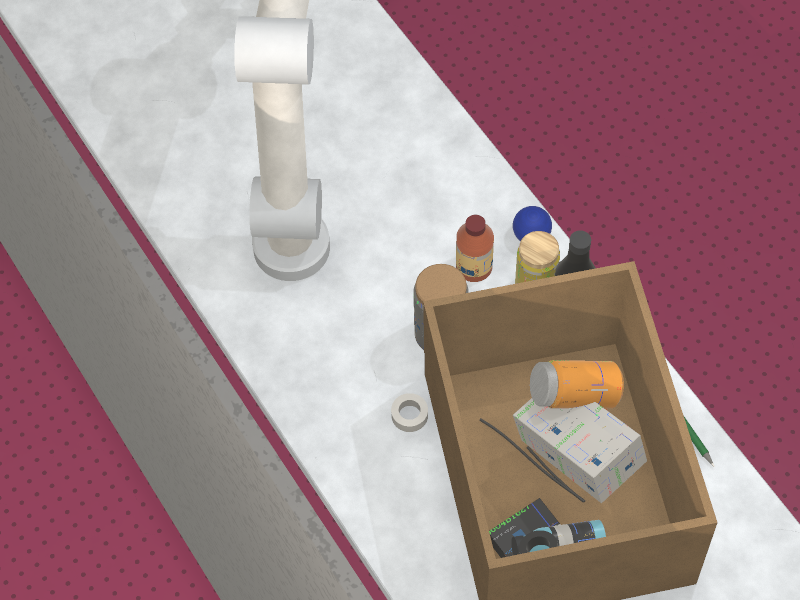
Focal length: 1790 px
Prompt: Work out how far the box located at (x=583, y=444) is from the bottle located at (x=474, y=249). Use metres. A rough figure will do.
Response: 0.4 m

Prompt: I'd like the distance from the camera to the bottle located at (x=474, y=249). Use metres. A rough figure will do.
Response: 2.6 m

Prompt: More than 0.031 m wide: is that true of the bottle located at (x=474, y=249)?
Response: yes

Prompt: Before I pick it up, is the jar located at (x=576, y=383) wider than 0.02 m?
Response: yes

Prompt: Is the roll of tape located at (x=405, y=402) more than 0.036 m in width?
Response: yes

